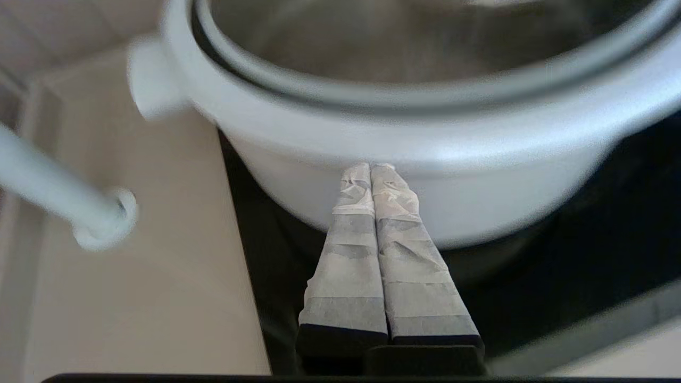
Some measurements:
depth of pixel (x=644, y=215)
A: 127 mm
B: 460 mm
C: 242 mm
C
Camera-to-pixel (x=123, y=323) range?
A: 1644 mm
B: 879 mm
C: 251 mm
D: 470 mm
C
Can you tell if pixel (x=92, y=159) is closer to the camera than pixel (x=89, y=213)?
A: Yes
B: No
B
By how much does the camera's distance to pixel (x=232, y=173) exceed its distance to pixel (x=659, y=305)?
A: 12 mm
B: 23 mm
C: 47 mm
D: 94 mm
D
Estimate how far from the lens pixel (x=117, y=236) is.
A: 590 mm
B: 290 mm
B
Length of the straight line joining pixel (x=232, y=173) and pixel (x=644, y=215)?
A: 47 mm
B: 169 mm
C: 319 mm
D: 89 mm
C
